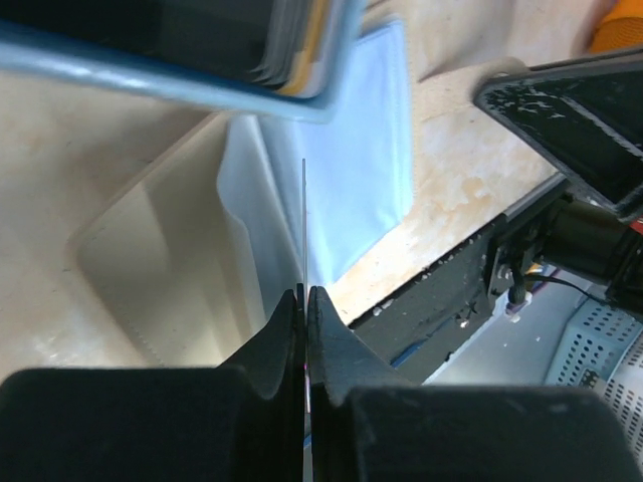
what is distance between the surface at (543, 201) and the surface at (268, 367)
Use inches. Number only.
14.0
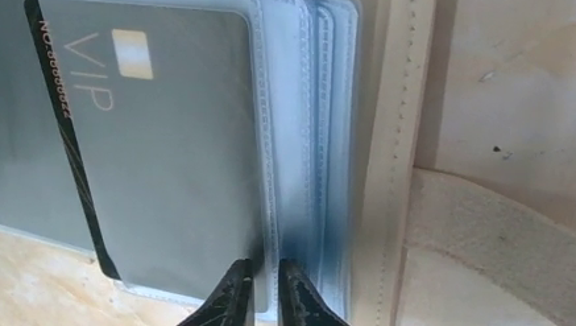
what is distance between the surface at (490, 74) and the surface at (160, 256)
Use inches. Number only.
4.1
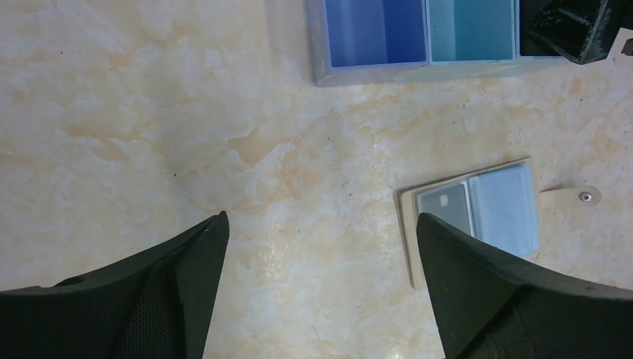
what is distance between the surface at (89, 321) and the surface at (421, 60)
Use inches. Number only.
10.1
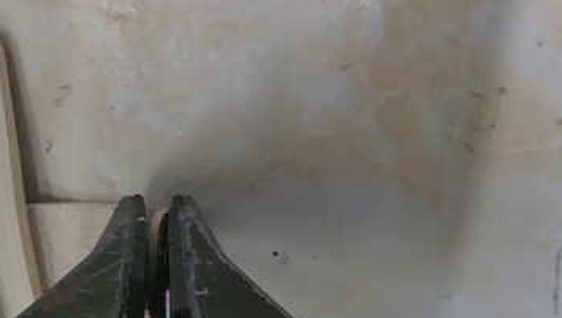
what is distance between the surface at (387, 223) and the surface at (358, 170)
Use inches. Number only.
0.5
